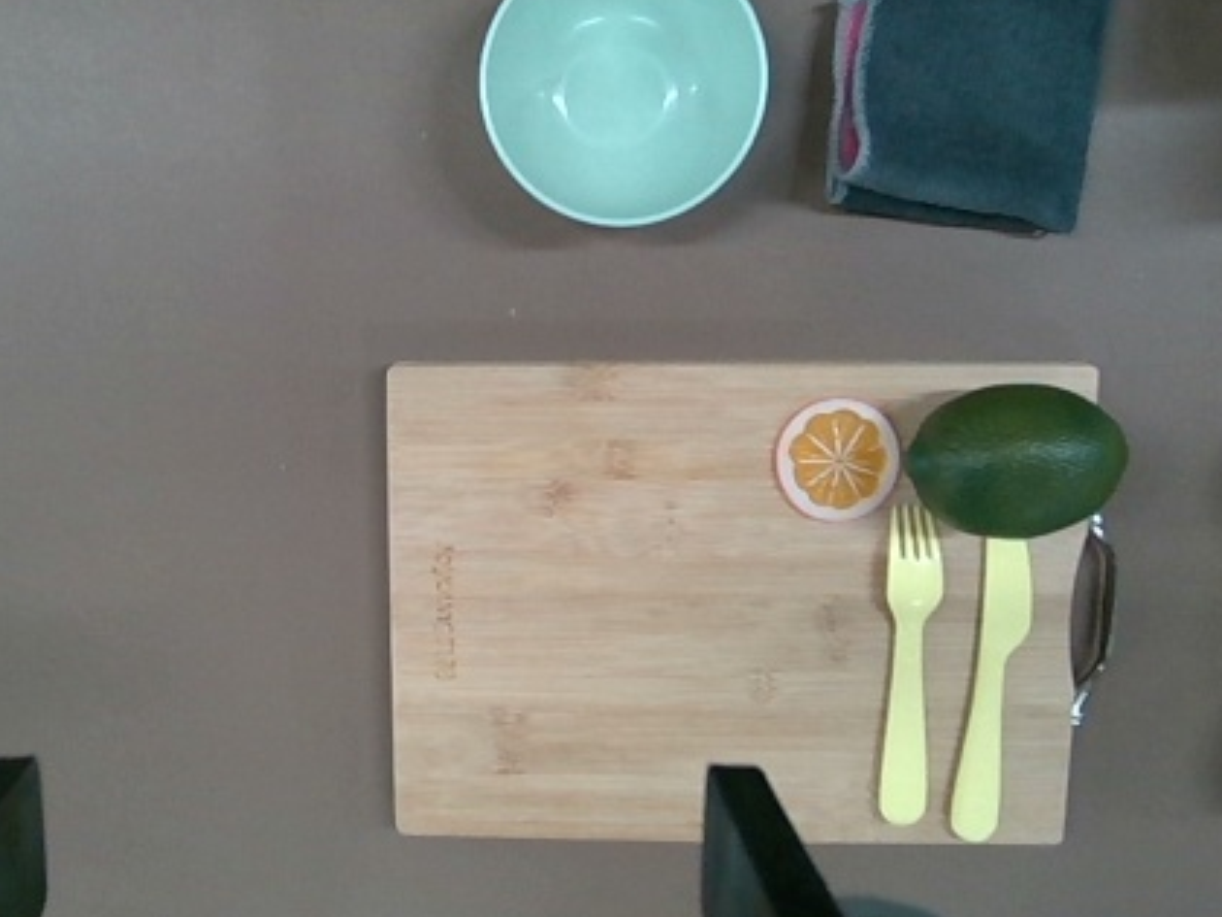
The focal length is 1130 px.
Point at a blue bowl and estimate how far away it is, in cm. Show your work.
Pixel: (621, 80)
Endpoints: (481, 80), (766, 80)
Size in pixels = 766 - 481 = 285 px
Real size ≈ 12.1 cm
Distance = focal length · real size / size in pixels = 1130 · 12.1 / 285 = 48.0 cm
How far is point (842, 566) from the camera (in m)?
0.536
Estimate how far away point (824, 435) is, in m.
0.524
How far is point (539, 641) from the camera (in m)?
0.550
